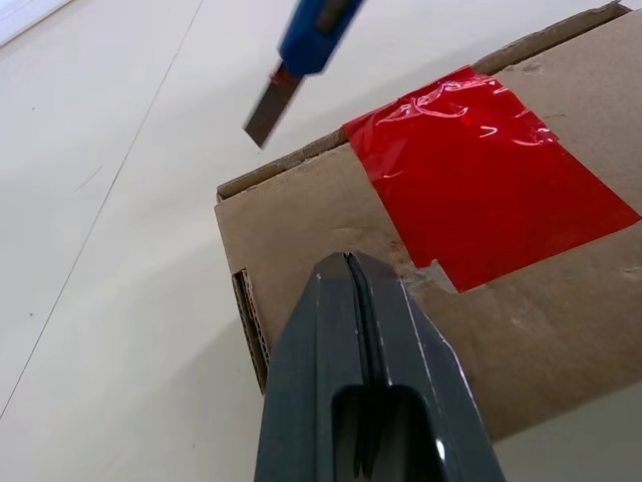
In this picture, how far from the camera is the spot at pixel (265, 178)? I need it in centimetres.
13.6
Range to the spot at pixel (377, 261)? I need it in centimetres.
9.0
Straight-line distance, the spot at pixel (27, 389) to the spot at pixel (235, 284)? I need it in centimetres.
15.7
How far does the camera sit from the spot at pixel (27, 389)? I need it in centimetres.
19.5
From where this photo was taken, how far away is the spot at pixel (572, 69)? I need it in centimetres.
12.0
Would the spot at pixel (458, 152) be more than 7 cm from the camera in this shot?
Yes
